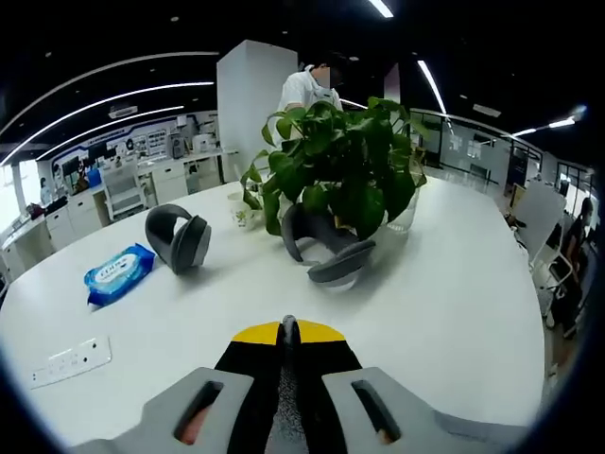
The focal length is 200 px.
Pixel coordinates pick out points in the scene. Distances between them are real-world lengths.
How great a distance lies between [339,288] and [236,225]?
30.8cm

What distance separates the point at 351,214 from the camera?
0.30 m

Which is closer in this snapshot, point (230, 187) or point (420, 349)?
point (420, 349)

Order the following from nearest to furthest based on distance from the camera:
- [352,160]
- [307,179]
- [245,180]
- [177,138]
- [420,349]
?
[420,349]
[352,160]
[307,179]
[245,180]
[177,138]

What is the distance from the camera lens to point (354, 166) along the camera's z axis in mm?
287

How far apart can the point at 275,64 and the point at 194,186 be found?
2.51 meters

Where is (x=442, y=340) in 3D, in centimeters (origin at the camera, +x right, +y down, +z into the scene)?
(19.5, 14.8, 18.2)

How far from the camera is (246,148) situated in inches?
105.43

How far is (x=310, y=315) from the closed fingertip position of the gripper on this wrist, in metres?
0.14

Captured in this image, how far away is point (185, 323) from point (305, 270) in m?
0.21

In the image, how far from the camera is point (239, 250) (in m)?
0.39

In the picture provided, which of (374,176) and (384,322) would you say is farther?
(374,176)

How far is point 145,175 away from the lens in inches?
71.66

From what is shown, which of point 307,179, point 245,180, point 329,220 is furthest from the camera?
point 245,180

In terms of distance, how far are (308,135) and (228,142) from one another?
3.19 metres

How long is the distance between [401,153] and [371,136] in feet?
0.46

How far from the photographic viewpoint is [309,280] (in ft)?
1.03

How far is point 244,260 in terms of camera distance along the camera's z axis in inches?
14.28

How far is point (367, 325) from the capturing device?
9.04 inches

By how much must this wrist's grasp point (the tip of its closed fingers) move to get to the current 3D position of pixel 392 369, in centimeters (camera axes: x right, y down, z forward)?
(11.2, 10.7, 4.3)

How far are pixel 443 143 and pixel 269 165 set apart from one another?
7096 mm

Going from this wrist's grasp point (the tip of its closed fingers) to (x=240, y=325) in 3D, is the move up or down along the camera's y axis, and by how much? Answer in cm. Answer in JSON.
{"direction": "down", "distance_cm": 7.4}

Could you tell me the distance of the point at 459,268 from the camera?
30.7 centimetres

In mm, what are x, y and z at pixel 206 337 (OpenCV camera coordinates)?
(-115, 137, 212)

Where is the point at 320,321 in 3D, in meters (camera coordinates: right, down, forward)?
(0.032, 0.118, 0.242)

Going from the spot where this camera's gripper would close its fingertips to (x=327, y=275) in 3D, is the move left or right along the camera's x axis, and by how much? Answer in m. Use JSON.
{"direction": "right", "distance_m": 0.044}

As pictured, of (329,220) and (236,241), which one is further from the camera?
(236,241)
